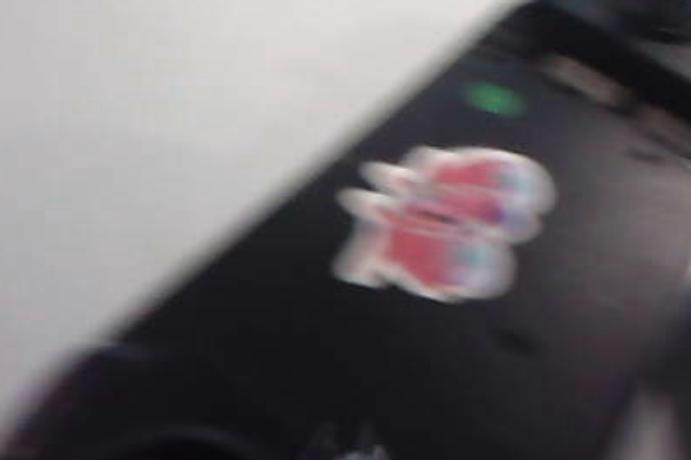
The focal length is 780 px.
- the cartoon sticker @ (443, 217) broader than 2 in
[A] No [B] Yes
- [A]
